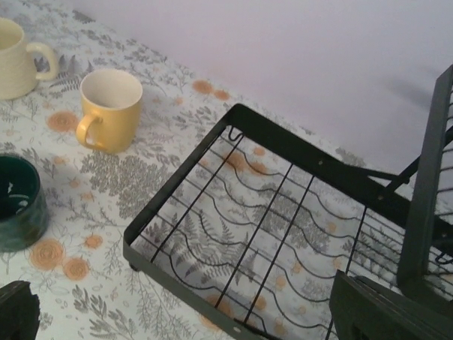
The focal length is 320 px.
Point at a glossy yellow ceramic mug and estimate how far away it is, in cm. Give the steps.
Pixel: (111, 89)
Opposite edges: (105, 152), (113, 69)
Apparent size = √((113 − 105)² + (152 − 69)²) = 83 px
True size ≈ 11.6 cm
Depth = focal length × true size / apparent size = 320 × 11.6 / 83 = 44.7 cm
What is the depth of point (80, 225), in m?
0.416
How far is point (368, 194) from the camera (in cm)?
46.8
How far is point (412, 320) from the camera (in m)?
0.067
